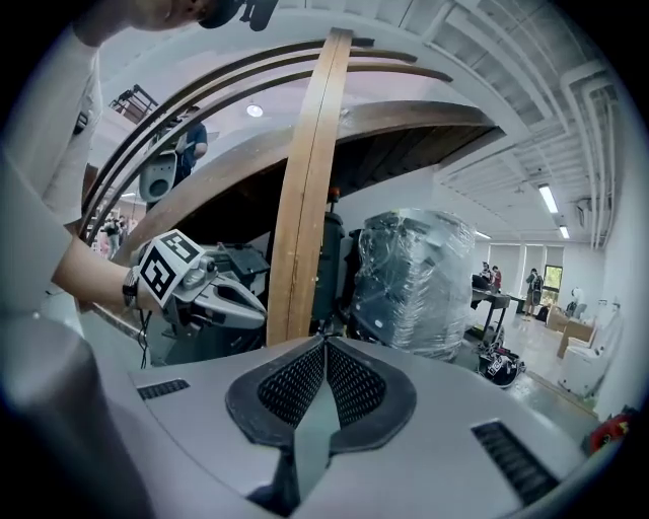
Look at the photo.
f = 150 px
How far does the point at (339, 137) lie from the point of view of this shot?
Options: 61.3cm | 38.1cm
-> 61.3cm
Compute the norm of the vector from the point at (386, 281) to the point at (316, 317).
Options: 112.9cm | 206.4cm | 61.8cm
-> 61.8cm
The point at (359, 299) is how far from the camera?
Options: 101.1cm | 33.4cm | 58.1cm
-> 101.1cm
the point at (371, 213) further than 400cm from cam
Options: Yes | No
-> No
